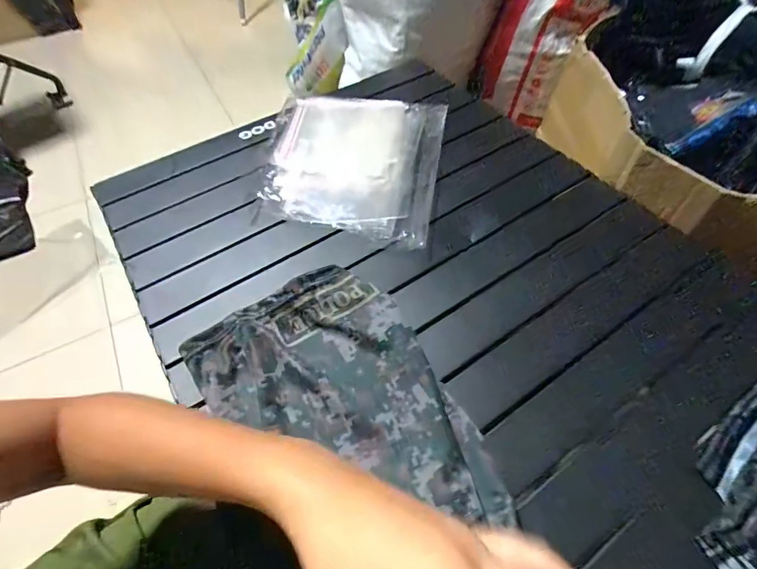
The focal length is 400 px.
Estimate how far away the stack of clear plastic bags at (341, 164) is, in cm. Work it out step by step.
Edge pixels: (268, 154), (436, 180)
Real size ≈ 24.7 cm
Size in the image = √((436 - 268)² + (180 - 154)²) = 170 px
Depth = focal length · real size / size in the image = 400 · 24.7 / 170 = 58.1 cm
